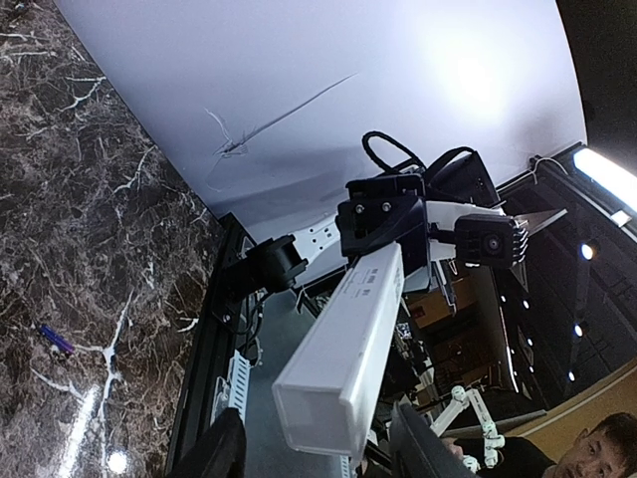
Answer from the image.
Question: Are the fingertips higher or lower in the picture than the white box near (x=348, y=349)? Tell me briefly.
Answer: The fingertips are lower in the picture.

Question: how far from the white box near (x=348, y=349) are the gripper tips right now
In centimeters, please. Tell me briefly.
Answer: Distance from the claw tips to the white box near (x=348, y=349) is estimated at 2.5 cm.

